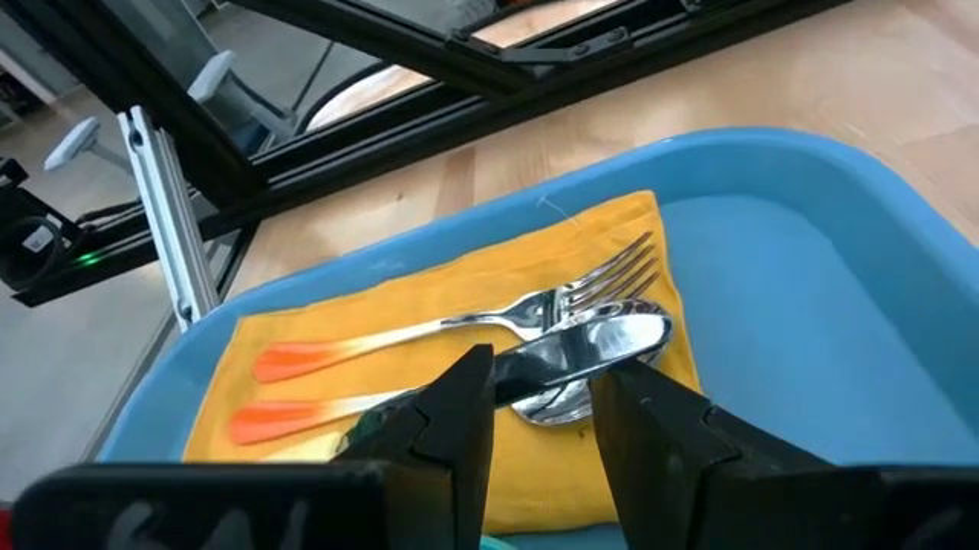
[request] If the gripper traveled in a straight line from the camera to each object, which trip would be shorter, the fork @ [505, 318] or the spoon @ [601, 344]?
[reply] the spoon
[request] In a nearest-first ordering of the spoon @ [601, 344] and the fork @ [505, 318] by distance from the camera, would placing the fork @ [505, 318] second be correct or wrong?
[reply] correct
